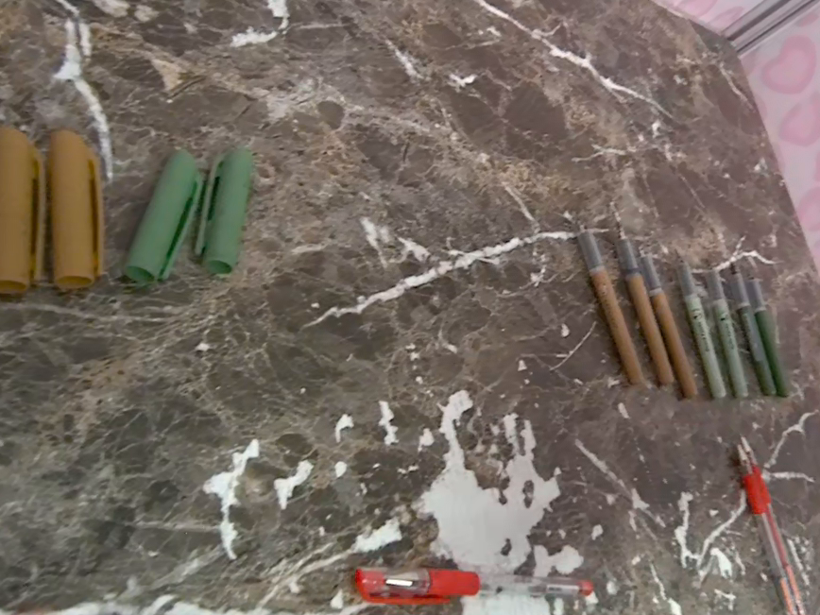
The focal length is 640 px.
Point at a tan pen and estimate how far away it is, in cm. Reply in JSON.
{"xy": [588, 241], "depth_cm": 46.6}
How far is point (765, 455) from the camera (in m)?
0.553
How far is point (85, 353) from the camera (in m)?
0.238
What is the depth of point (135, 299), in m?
0.255
